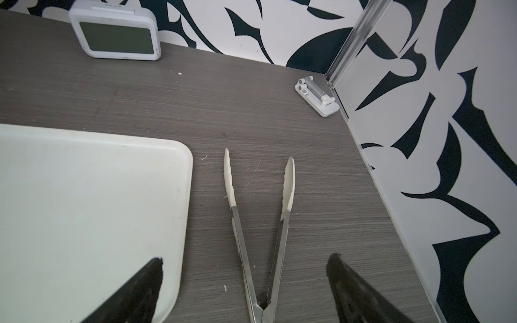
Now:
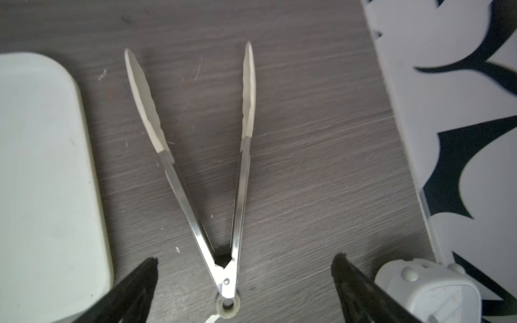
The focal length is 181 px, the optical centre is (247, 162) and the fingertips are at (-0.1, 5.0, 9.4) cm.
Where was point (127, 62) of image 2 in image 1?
[226, 152]
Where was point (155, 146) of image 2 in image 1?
[231, 202]
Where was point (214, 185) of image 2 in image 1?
[259, 242]
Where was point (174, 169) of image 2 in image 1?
[239, 219]
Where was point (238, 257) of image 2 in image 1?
[276, 303]
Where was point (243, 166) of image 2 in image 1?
[283, 230]
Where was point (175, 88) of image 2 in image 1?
[242, 172]
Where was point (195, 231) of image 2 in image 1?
[244, 269]
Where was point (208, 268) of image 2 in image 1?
[248, 312]
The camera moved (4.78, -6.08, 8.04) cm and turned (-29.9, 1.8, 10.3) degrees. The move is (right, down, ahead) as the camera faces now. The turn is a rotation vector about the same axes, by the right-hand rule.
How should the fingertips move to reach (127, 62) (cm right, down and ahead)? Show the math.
In image 1: (226, 152)
Lens distortion: small
Corrected for the turn = (226, 152) rotated by (29.9, -1.8, -10.3) degrees = (204, 50)
Shift in x = 204 - 127 = 77 px
Pixels from centre = 204 - 247 = -43 px
Depth = (focal length * move right - pixels from centre * move ahead) / shift = (181 * 4.78 - (-43) * 8.04) / 77 = (865.18 - (-345.72)) / 77 = 1210.9 / 77 = 15.7 cm
Right of the camera ≈ -10.4 cm
Down from the camera ≈ -8.2 cm
Offset = (right, down, depth) - fingertips = (-10.4, -8.2, 15.7) - (-0.1, 5.0, 9.4) = (-10.3, -13.2, 6.3) cm
Would closing now pinch that exact spot? no
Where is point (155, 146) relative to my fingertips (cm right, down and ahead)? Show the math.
In image 1: (231, 202)
Lens distortion: small
Corrected for the turn = (231, 202) rotated by (29.9, -1.8, -10.3) degrees = (224, 109)
Shift in x = 224 - 155 = 69 px
Pixels from centre = 224 - 247 = -23 px
Depth = (focal length * move right - pixels from centre * move ahead) / shift = (181 * 4.78 - (-23) * 8.04) / 69 = (865.18 - (-184.92)) / 69 = 1050.1 / 69 = 15.2 cm
Right of the camera = (x - centre x) * depth / focal length = (155 - 247) * 15.2 / 181 = -7.7 cm
Down from the camera = (y - centre y) * depth / focal length = (146 - 162) * 15.2 / 181 = -1.3 cm
Offset = (right, down, depth) - fingertips = (-7.7, -1.3, 15.2) - (-0.1, 5.0, 9.4) = (-7.6, -6.3, 5.8) cm
Would closing now pinch that exact spot? no
